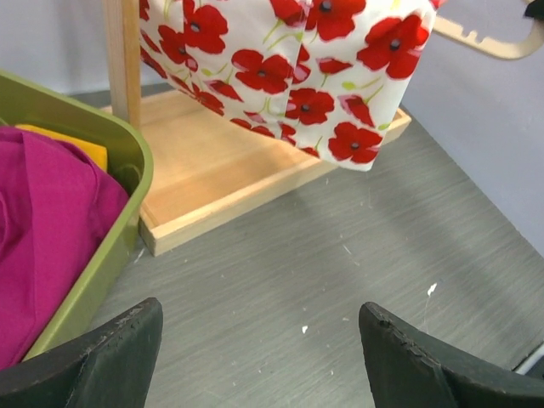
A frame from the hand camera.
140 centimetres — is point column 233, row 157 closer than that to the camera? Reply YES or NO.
YES
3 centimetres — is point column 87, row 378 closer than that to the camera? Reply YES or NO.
NO
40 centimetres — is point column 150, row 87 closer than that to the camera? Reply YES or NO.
NO
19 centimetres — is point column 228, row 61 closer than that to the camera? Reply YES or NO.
NO
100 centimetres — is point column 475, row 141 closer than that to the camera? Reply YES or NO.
YES
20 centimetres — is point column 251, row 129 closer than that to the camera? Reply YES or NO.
NO
